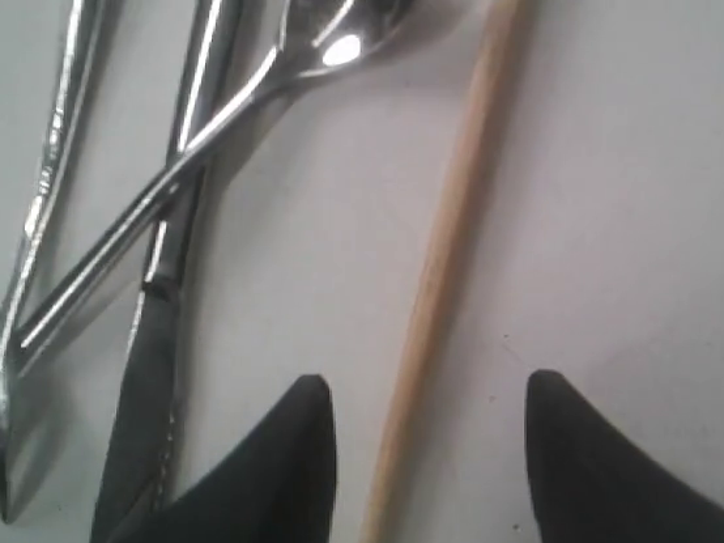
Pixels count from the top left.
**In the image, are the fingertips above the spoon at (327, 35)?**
no

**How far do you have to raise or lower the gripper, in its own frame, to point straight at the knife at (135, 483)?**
3.3 centimetres down

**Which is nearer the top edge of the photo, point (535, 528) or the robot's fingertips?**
the robot's fingertips

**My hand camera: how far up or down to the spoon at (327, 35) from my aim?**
7.5 centimetres up

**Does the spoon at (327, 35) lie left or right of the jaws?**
left

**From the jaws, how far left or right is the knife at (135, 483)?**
7.1 centimetres left

